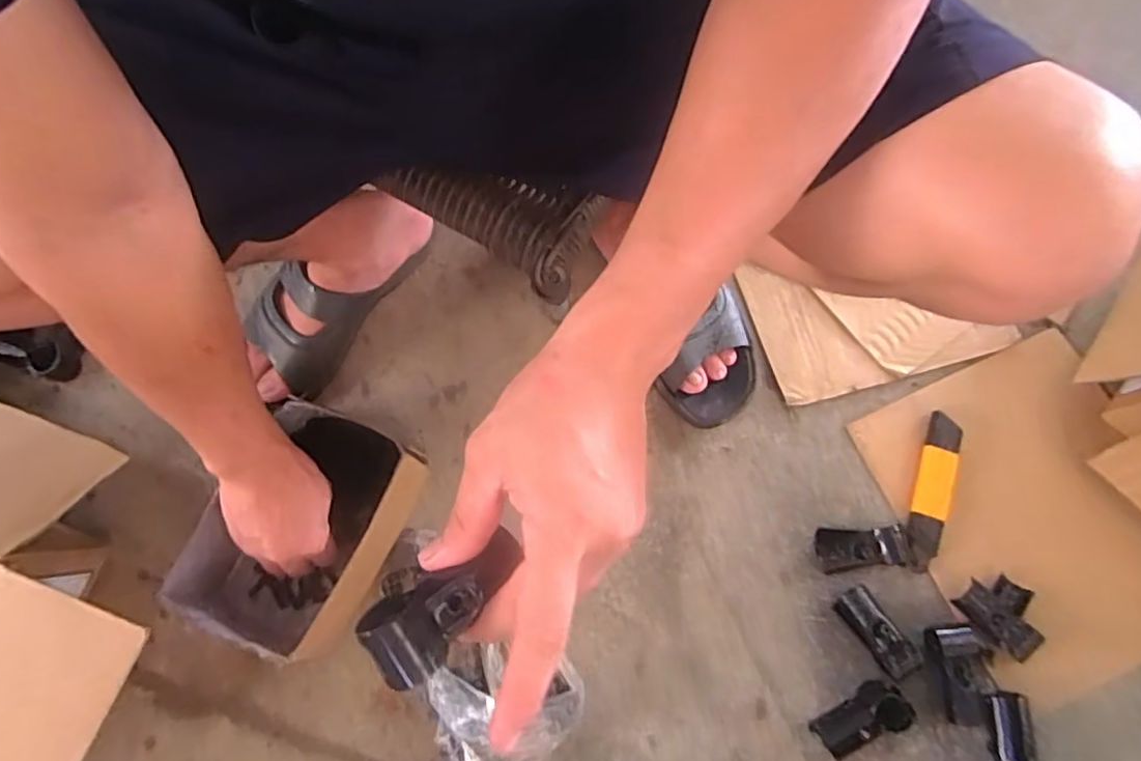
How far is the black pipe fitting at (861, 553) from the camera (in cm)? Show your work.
Opposite edges: (813, 550), (908, 546)
Real size across the line of sight ≈ 8.9 cm
Size in pixels = √((908 − 813)² + (550 − 546)²) = 95 px
Focal length ≈ 660 px
Depth = focal length × real size / size in pixels = 660 × 8.9 / 95 = 61.8 cm
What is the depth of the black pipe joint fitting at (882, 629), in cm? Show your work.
Opposite edges: (841, 593), (911, 675)
Real size across the line of sight ≈ 9.8 cm
Size in pixels = √((911 − 841)² + (675 − 593)²) = 108 px
Depth = focal length × real size / size in pixels = 660 × 9.8 / 108 = 59.9 cm
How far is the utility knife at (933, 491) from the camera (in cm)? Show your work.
Opposite edges: (946, 415), (914, 570)
Real size across the line of sight ≈ 15.4 cm
Size in pixels = √((946 − 914)² + (570 − 415)²) = 158 px
Depth = focal length × real size / size in pixels = 660 × 15.4 / 158 = 64.3 cm
